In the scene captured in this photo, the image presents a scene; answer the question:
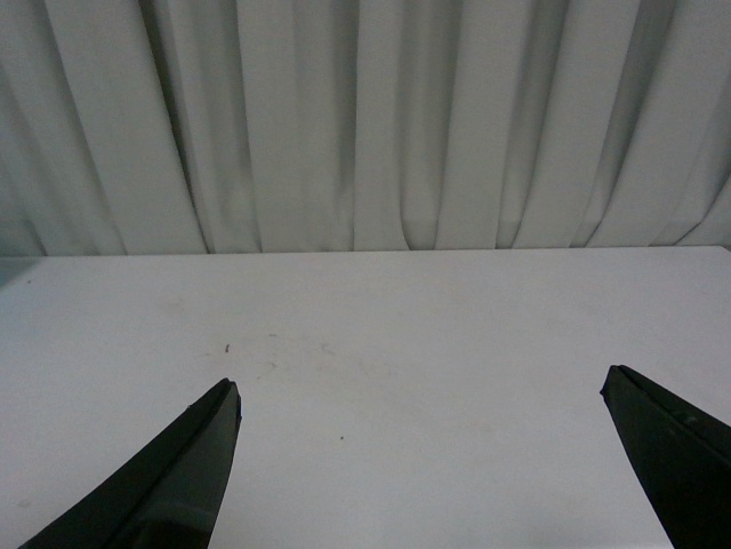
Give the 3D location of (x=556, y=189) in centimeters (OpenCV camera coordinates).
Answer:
(25.6, -12.2, 60.8)

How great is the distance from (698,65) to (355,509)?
1.975 ft

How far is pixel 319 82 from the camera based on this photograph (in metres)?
0.53

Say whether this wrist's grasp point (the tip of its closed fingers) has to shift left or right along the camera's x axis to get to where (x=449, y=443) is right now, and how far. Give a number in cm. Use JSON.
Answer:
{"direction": "right", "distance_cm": 6.5}

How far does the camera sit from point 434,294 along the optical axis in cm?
61.0

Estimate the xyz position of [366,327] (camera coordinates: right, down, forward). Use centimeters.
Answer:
(0.0, 5.6, 53.9)

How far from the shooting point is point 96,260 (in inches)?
26.95

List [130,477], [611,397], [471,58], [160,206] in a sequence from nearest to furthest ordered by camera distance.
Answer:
[130,477]
[611,397]
[471,58]
[160,206]

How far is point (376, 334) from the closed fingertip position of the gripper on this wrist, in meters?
0.43

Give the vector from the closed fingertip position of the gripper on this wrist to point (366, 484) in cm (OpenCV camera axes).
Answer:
(-0.8, 14.1, 26.3)

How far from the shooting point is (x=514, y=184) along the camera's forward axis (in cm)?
61.8

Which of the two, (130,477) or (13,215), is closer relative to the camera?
(130,477)

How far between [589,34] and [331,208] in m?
0.36

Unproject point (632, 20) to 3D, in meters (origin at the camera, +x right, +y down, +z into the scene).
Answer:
(0.290, -0.283, 0.491)

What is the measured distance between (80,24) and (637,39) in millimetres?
619

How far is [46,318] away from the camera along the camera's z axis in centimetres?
55.6

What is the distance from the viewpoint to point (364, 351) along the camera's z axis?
0.50 metres

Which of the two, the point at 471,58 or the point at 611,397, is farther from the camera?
the point at 471,58

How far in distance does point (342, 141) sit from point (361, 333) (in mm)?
245

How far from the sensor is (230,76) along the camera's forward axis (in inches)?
20.92

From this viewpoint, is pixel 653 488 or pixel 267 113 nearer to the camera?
pixel 653 488

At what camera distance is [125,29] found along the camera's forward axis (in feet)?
1.60

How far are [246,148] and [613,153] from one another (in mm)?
482

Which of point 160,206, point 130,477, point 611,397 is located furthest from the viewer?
point 160,206

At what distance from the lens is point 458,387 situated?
17.91 inches

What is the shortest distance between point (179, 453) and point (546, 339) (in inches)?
20.09

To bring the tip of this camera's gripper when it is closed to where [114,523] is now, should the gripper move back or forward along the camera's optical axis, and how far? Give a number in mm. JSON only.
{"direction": "back", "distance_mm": 39}
